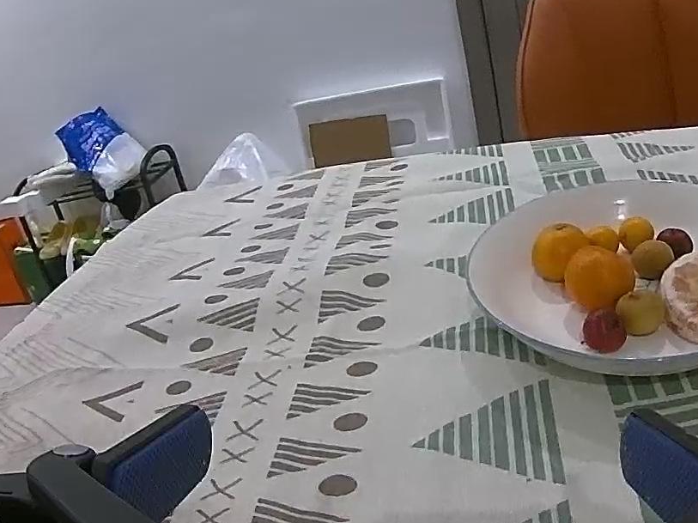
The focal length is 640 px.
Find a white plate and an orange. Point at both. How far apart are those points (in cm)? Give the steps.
White plate: at (534, 308), depth ≈ 38.9 cm
Orange: at (601, 277), depth ≈ 35.8 cm
Gap in the image plane ≈ 3.9 cm
Depth gap = 38.9 - 35.8 = 3.1 cm
Distance = √(gap in the image plane² + depth gap²) = √(3.9² + 3.1²) = 5.0 cm
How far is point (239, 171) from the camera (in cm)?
180.9
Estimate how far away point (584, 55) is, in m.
0.82
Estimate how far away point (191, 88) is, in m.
1.93
